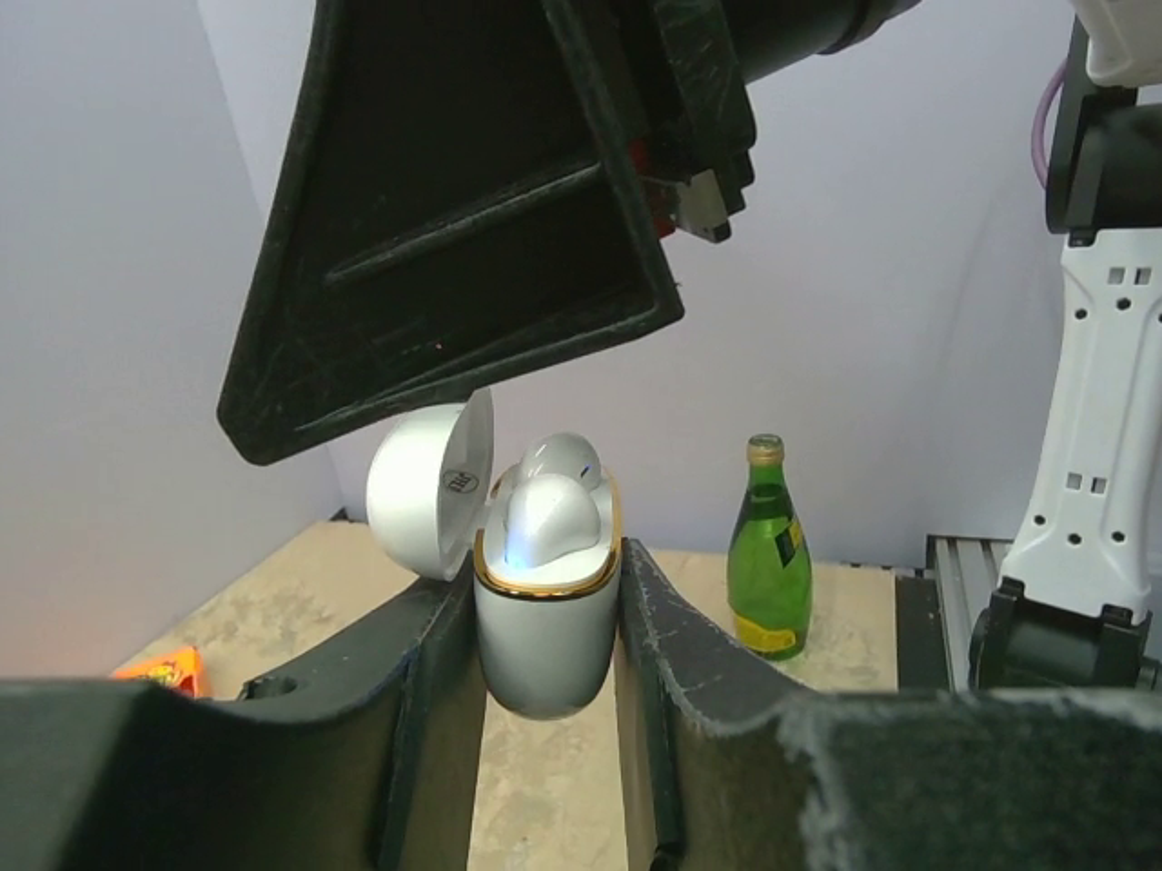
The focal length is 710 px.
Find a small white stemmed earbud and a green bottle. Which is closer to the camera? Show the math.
Small white stemmed earbud: pixel (554, 521), depth ~ 10.6 cm
Green bottle: pixel (768, 563), depth ~ 54.6 cm
Depths: 10.6 < 54.6
Answer: small white stemmed earbud
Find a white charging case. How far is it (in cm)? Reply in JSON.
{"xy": [547, 617], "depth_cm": 10.1}
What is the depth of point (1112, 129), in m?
0.347
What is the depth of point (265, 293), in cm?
11.0
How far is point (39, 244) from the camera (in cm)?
60.8
